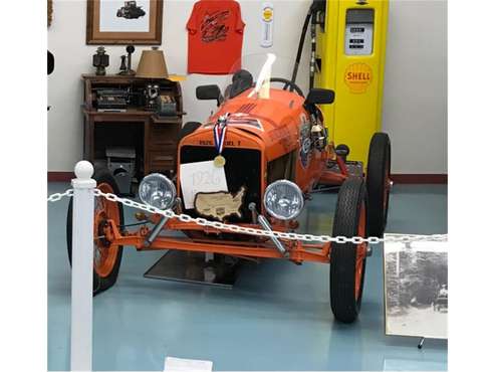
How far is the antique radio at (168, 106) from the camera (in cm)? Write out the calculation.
Opposite edges: (166, 94), (166, 116)
True span ≈ 18.9 cm
Span in the image = 116 - 94 = 22 px
Focal length ≈ 780 px
Distance = focal length × true span / span in the image = 780 × 18.9 / 22 = 670.1 cm
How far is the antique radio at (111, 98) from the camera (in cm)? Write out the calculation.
Opposite edges: (95, 99), (127, 99)
True span ≈ 29.2 cm
Span in the image = 127 - 95 = 32 px
Distance = focal length × true span / span in the image = 780 × 29.2 / 32 = 711.8 cm
